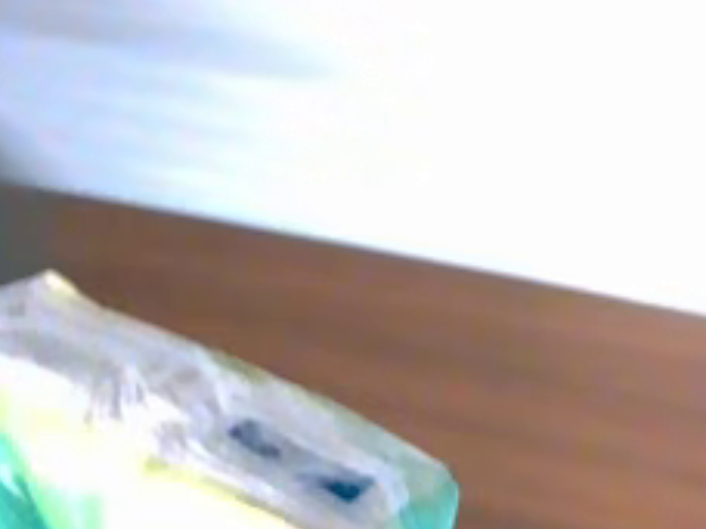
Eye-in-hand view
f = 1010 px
> Give the depth of the point at (1,338) relative to the camera. Use mm. A rough figure will do.
90 mm
> How far into the scene is the point at (425,13), counting from the camera, in mm? A rough figure will do.
489 mm
> From this vantage point, how far off is the point at (196,329), in mm? A rough figure will do.
563 mm
